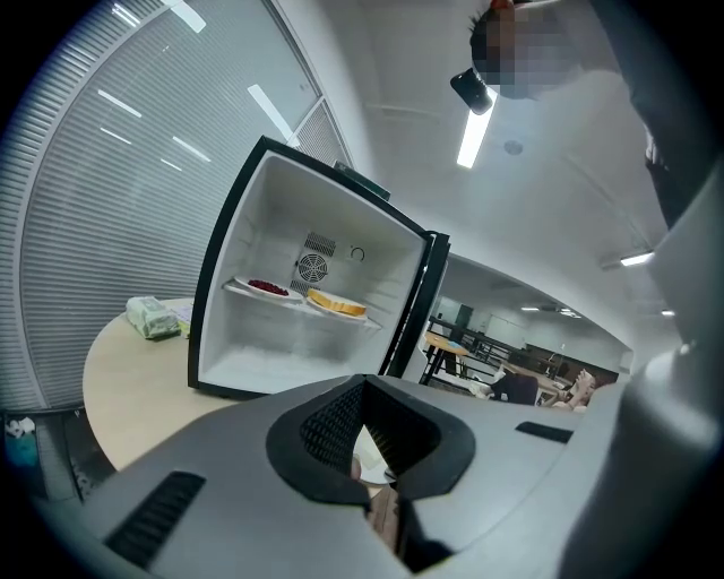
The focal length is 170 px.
Prompt: Tell me the depth offset from the surface at <406, 364> to the surface at <483, 262>. (in inches) Round it.
Response: Approximately 82 inches.

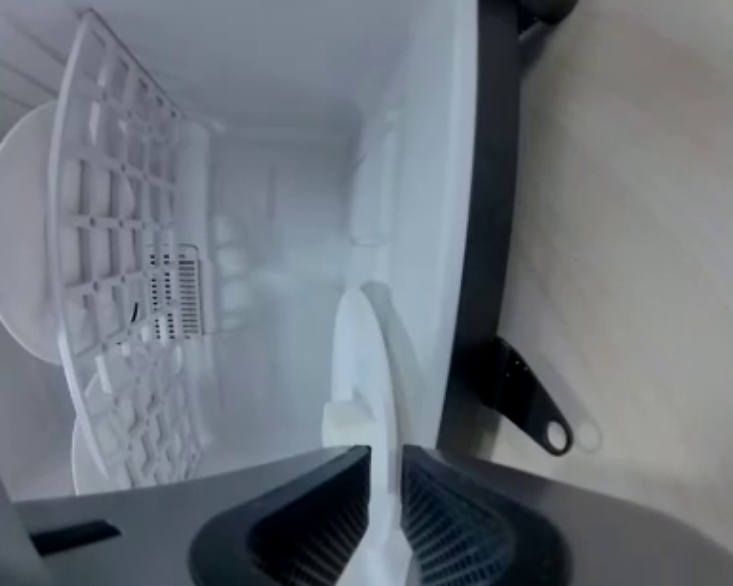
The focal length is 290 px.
Prompt: Tell me the depth offset from the surface at <596, 381> to the surface at <345, 132>. (in inches) Round it.
Response: Approximately 7 inches.

